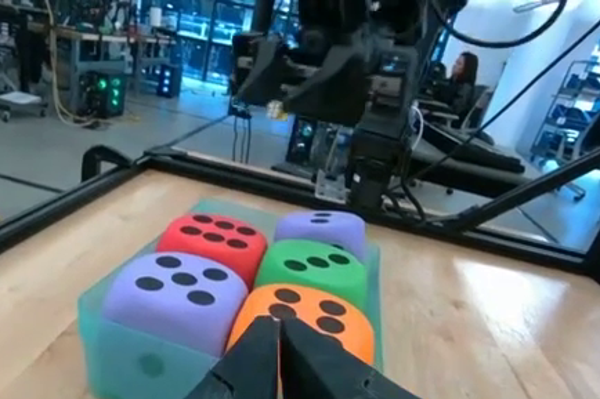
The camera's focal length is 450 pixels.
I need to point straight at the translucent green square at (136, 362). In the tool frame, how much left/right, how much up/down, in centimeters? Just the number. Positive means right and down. [-7.0, 9.6]
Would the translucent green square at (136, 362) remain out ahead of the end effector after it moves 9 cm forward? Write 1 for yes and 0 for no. 1
